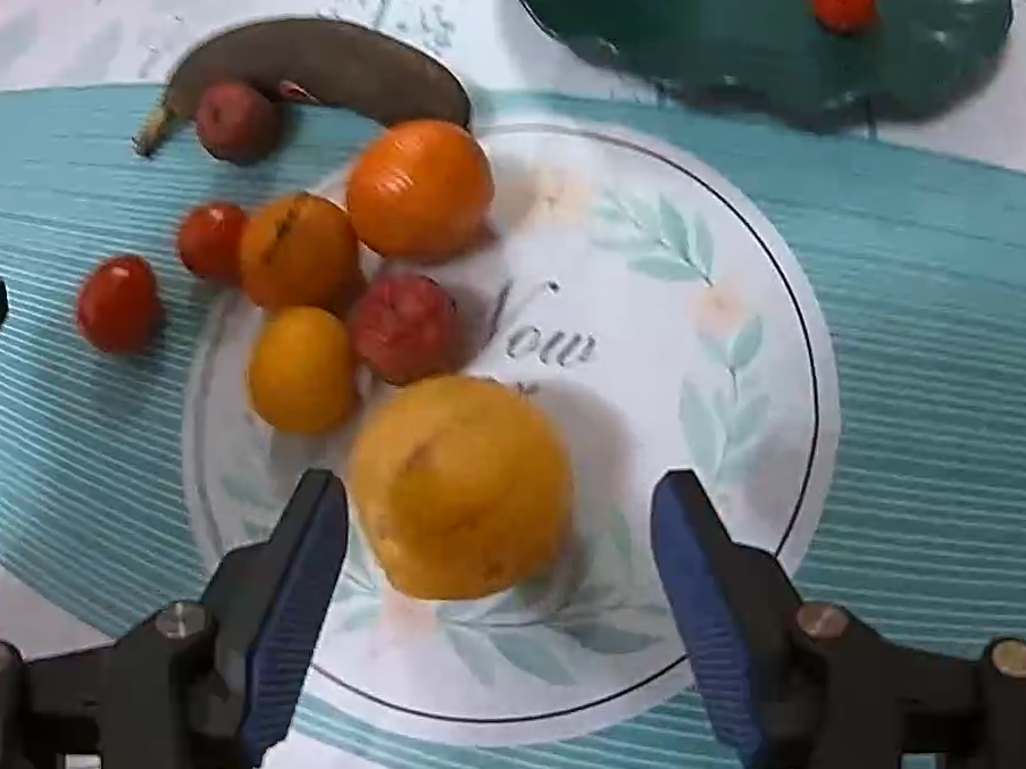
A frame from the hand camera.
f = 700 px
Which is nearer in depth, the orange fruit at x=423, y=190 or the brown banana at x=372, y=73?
the orange fruit
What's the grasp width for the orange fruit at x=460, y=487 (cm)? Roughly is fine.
5 cm
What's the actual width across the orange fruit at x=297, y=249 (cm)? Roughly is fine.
4 cm
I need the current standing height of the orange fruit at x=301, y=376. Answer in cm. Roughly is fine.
3 cm
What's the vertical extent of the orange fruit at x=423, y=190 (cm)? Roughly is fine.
4 cm
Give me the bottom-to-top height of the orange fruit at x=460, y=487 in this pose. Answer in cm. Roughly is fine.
5 cm
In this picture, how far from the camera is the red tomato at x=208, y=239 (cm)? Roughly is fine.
22 cm
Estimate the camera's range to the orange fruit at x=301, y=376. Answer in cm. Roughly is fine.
19 cm
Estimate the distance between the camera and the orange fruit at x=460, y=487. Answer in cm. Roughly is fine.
14 cm
